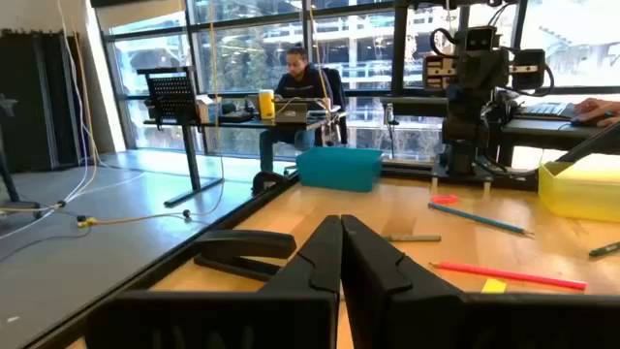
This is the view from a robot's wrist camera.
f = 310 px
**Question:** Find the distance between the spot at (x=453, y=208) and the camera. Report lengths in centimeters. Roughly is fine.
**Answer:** About 58 centimeters.

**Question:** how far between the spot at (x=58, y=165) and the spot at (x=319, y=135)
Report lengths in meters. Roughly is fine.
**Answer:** About 3.71 meters.

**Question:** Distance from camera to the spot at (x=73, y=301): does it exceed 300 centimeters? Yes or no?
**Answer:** No.

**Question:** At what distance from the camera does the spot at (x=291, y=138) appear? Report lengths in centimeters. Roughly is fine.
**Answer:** About 244 centimeters.

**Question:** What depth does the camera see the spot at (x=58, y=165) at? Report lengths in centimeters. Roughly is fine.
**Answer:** About 400 centimeters.

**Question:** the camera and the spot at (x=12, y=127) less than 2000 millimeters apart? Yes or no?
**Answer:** No.

